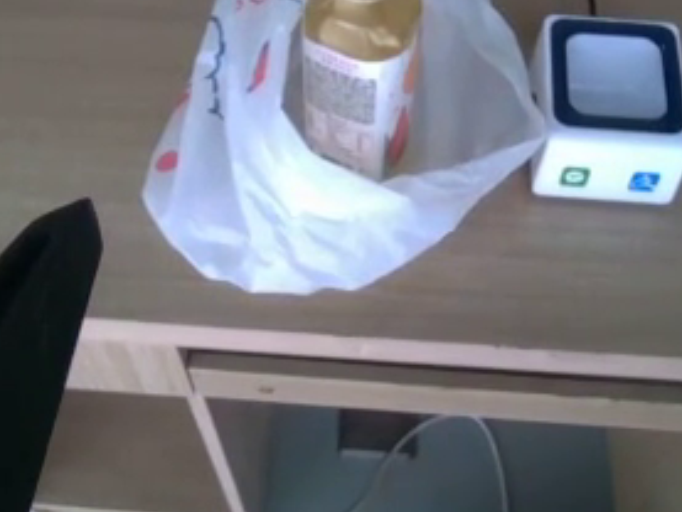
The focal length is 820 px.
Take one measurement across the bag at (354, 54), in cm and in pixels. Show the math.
Actual span ≈ 21.9 cm
Opposite edges: (214, 3), (542, 124)
Span in the image = √((542 - 214)² + (124 - 3)²) = 350 px
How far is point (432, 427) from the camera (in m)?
1.201
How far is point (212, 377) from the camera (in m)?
0.595
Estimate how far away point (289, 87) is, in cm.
48.9
